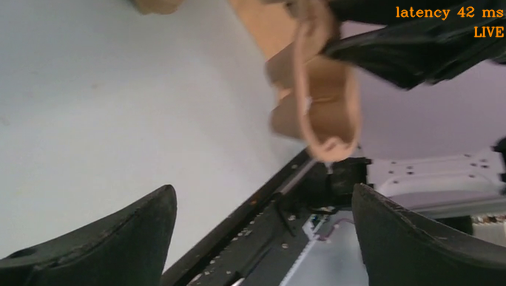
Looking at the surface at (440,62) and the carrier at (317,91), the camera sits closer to the surface at (440,62).
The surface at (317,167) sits 690 mm from the camera.
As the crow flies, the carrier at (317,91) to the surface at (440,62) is 97 mm.
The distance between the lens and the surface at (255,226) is 532 mm.
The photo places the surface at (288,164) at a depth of 647 mm.
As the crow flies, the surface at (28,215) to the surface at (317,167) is 519 mm.
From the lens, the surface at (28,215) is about 325 mm away.
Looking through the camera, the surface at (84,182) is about 370 mm away.
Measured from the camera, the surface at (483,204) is 706 mm away.
